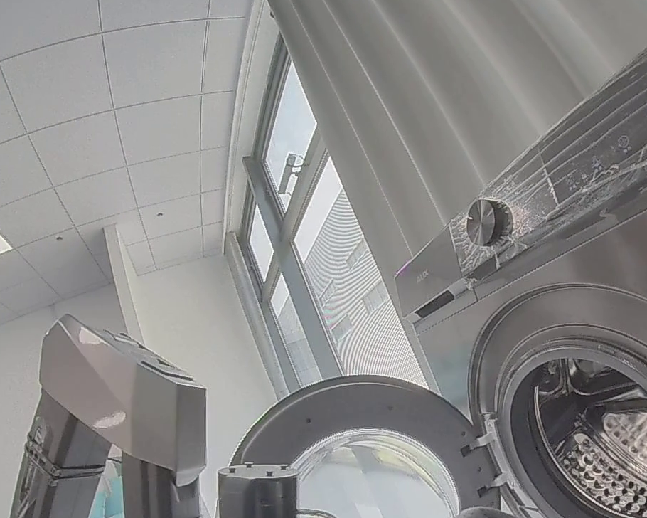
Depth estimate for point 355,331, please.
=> Roughly 252.6 cm.
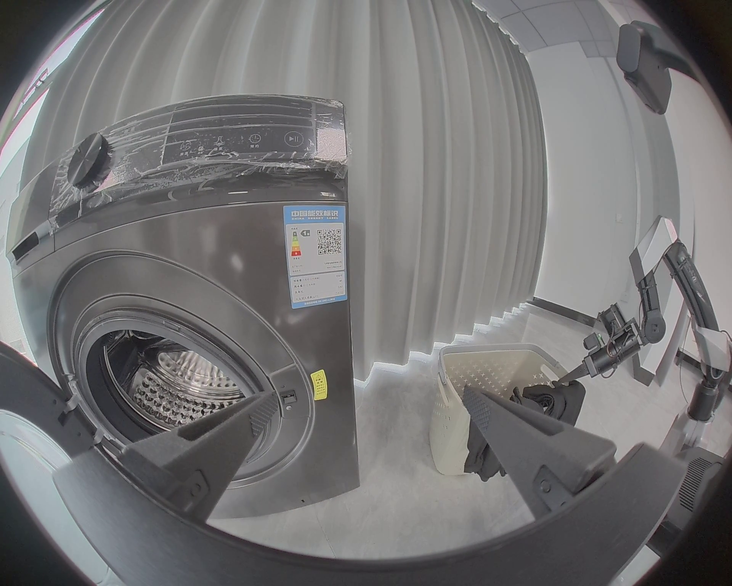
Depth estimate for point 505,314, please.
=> Roughly 157.9 cm.
